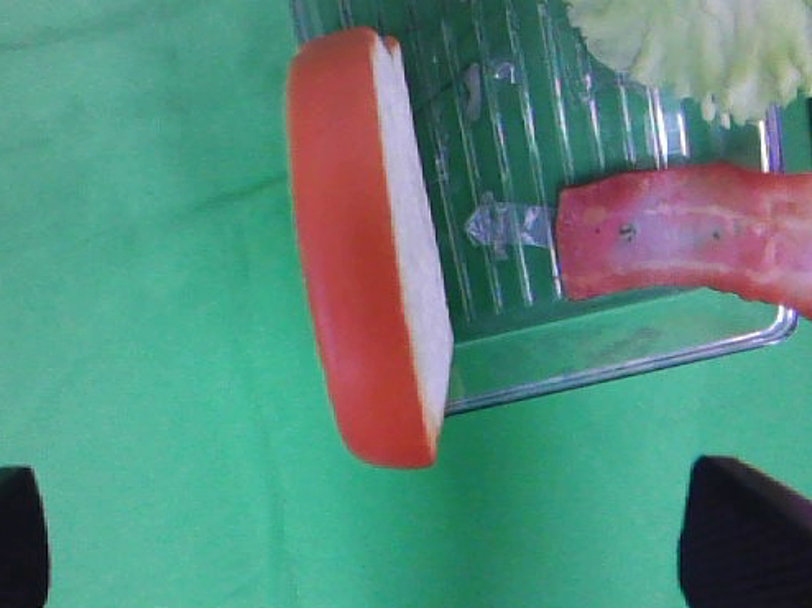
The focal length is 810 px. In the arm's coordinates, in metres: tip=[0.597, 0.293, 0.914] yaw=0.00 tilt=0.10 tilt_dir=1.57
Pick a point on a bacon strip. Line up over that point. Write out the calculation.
Bacon strip: pixel (794, 242)
Going straight down, the gripper lands at: (357, 408)
Offset right in the image ~ 0.128 m
Offset up in the image ~ 0.021 m
Image right, in the arm's axes = (cos(yaw), sin(yaw)) = (cos(0.00), sin(0.00)) = (1.000, 0.000)
Image up, in the arm's axes = (-sin(yaw), cos(yaw)) = (0.000, 1.000)
Move = offset right * image right + offset up * image up = 0.128 * (1.000, 0.000) + 0.021 * (0.000, 1.000) = (0.128, 0.021) m
Target = tip + move = (0.597, 0.293) + (0.128, 0.021) = (0.725, 0.314) m
Length of the move = sqrt(0.128**2 + 0.021**2) = 0.130 m
Lined up before moving (within 0.02 m)? 0.130 >= 0.02, so no
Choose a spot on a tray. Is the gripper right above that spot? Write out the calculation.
Tray: pixel (520, 115)
Going straight down, the gripper lands at: (357, 408)
Offset right in the image ~ 0.058 m
Offset up in the image ~ 0.054 m
Image right, in the arm's axes = (cos(yaw), sin(yaw)) = (cos(0.00), sin(0.00)) = (1.000, 0.000)
Image up, in the arm's axes = (-sin(yaw), cos(yaw)) = (0.000, 1.000)
Move = offset right * image right + offset up * image up = 0.058 * (1.000, 0.000) + 0.054 * (0.000, 1.000) = (0.058, 0.054) m
Target = tip + move = (0.597, 0.293) + (0.058, 0.054) = (0.655, 0.347) m
Length of the move = sqrt(0.058**2 + 0.054**2) = 0.079 m
Lined up (within 0.02 m)? 0.079 >= 0.02, so no
